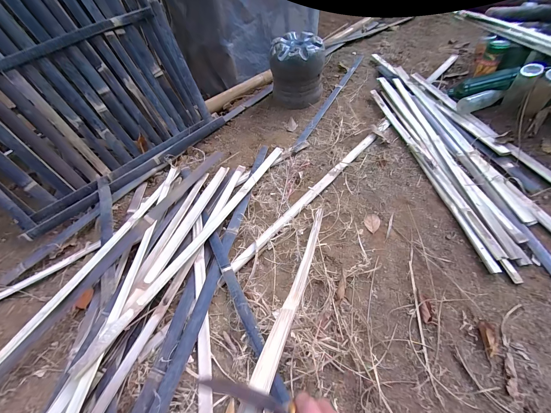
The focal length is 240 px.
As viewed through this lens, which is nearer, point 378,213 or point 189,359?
point 189,359

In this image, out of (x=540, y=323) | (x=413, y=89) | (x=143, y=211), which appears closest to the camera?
(x=540, y=323)

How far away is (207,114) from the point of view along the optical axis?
1059 mm

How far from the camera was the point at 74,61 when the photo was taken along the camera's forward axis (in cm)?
84.5

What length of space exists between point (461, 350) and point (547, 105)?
37.46 inches

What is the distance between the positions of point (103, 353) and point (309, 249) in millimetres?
517

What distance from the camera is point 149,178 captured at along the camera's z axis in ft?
3.301

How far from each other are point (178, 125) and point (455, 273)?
1.168 metres

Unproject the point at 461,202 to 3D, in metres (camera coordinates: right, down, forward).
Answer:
(0.574, -0.013, 0.739)

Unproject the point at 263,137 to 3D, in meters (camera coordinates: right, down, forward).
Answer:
(-0.056, -0.308, 1.074)

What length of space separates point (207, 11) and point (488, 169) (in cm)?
135.3

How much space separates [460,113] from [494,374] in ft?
2.862

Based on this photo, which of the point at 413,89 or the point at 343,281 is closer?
the point at 343,281

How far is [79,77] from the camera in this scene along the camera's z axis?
865 mm

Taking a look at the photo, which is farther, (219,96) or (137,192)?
(219,96)

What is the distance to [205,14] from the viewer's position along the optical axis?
1.150m

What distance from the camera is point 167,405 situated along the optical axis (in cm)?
51.0

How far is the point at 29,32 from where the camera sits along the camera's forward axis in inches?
30.94

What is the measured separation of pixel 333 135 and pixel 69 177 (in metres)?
1.129

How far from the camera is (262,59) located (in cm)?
143.0

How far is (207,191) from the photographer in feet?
2.781

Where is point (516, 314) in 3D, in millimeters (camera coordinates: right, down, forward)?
(585, 262, 582)

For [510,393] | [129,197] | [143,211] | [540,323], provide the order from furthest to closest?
[129,197]
[143,211]
[540,323]
[510,393]
